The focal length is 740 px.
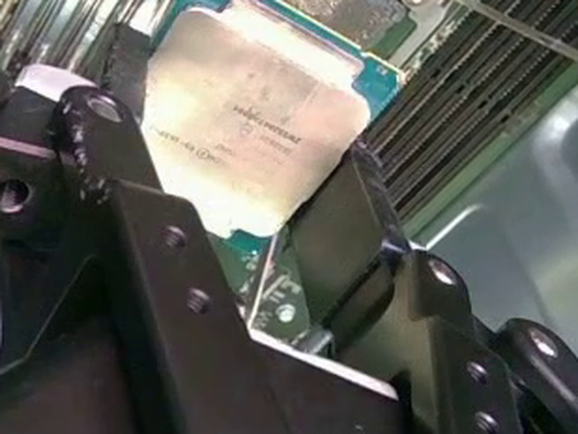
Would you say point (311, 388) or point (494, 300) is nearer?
point (311, 388)

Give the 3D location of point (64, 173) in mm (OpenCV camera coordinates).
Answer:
(-31, -6, 100)

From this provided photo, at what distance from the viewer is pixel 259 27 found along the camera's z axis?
0.437ft

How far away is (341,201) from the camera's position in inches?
5.74

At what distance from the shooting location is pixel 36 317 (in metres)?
0.095

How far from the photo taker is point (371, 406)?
93 mm

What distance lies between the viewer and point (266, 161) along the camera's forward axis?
0.482ft

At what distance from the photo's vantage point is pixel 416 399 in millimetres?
95

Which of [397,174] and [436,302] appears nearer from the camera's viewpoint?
[436,302]

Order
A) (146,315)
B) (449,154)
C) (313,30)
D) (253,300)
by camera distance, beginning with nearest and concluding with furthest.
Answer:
(146,315), (313,30), (449,154), (253,300)

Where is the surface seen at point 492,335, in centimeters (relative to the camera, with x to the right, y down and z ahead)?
(3.1, 1.8, 12.2)

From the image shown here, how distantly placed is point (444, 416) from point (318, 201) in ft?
0.232

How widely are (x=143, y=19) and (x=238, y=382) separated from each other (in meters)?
0.181

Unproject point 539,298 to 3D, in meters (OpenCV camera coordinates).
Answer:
(0.074, 0.024, 0.236)

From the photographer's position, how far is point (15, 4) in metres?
0.221

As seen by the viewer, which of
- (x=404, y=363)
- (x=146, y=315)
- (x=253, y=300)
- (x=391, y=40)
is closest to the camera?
(x=146, y=315)

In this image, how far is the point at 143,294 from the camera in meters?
0.074

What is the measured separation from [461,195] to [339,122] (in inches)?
5.85

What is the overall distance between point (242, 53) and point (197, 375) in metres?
0.077

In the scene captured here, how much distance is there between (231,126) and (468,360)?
64 millimetres

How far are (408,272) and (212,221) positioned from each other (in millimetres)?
48

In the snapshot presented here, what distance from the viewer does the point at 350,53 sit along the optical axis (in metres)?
0.144

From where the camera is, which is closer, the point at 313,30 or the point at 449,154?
the point at 313,30
